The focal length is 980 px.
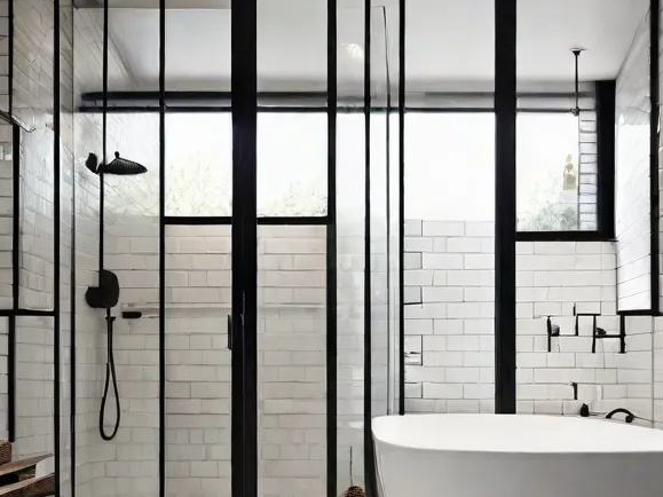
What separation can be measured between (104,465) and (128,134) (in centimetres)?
120

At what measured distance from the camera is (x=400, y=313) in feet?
15.1

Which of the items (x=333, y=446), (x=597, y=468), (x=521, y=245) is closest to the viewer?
(x=597, y=468)

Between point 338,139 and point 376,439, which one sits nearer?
point 376,439

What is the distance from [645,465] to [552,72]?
315cm

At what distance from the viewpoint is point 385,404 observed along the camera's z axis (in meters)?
4.11

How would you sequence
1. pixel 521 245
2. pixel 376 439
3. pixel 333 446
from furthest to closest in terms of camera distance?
pixel 521 245 → pixel 333 446 → pixel 376 439

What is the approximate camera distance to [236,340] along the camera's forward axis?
12.4 ft

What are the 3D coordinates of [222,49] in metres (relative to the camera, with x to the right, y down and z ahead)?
(-0.43, -0.78, 3.86)

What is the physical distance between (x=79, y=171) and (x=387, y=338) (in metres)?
1.48

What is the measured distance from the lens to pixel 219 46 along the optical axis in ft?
12.6

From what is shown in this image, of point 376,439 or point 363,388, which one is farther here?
point 363,388

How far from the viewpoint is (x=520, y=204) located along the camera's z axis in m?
5.66

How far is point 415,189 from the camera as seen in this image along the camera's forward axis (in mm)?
5605

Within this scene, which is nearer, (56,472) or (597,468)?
(597,468)

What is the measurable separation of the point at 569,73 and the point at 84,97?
2.86m

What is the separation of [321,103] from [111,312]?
45.8 inches

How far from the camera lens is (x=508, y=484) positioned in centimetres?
269

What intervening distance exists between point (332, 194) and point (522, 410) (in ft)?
8.17

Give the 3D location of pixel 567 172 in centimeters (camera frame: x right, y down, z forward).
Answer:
(134, -43, 553)

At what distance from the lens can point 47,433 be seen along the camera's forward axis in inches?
140

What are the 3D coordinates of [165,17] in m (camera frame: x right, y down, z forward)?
(-0.62, -0.86, 3.66)

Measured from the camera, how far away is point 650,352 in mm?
4976
